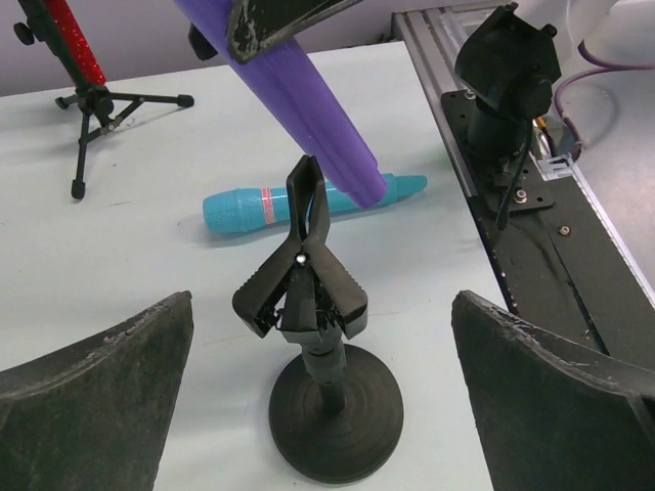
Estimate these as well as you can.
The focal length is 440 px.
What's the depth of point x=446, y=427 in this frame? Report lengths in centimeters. 35 cm
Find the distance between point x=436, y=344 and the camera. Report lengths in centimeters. 39 cm
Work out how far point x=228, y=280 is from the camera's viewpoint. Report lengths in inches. 17 in
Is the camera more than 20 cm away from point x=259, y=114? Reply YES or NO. YES
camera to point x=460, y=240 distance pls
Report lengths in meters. 0.45 m
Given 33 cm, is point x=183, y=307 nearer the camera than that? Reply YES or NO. YES
